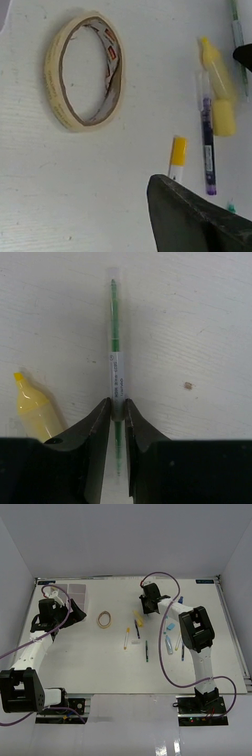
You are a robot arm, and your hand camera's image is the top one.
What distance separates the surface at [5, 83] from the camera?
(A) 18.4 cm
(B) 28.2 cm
(B) 28.2 cm
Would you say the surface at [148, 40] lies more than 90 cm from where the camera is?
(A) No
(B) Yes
(A) No
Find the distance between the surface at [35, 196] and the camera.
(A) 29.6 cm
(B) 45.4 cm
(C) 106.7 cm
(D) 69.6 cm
(A) 29.6 cm
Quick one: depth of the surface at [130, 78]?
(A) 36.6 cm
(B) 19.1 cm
(A) 36.6 cm
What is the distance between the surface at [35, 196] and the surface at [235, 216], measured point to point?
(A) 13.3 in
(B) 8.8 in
(B) 8.8 in
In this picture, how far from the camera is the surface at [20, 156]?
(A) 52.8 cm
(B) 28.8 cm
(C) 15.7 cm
(B) 28.8 cm
